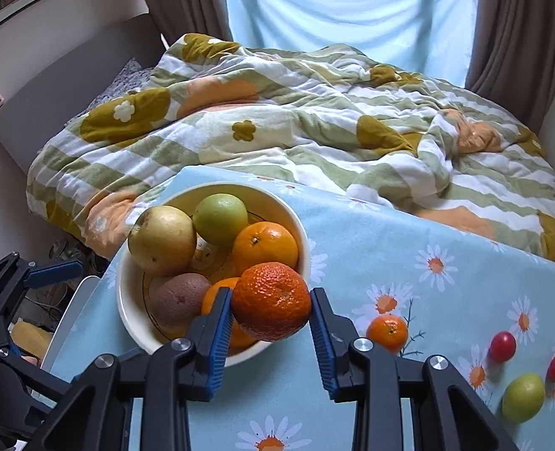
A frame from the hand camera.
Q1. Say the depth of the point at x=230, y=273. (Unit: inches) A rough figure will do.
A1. 10 in.

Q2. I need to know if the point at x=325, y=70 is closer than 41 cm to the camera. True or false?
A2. False.

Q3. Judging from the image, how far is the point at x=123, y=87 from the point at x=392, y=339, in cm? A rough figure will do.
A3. 132 cm.

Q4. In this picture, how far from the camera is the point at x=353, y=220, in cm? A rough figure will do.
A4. 28 cm.

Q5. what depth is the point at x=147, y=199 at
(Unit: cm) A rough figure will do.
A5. 60 cm.

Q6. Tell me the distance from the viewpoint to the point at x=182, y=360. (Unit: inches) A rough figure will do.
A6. 3 in.

